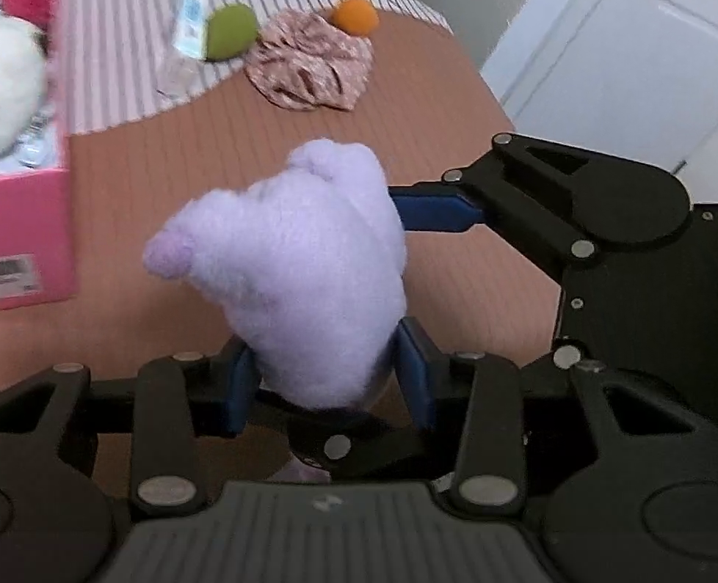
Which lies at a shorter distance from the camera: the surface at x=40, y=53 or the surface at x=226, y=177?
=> The surface at x=40, y=53
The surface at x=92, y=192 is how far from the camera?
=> 297 millimetres
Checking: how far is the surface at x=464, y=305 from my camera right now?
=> 363 millimetres
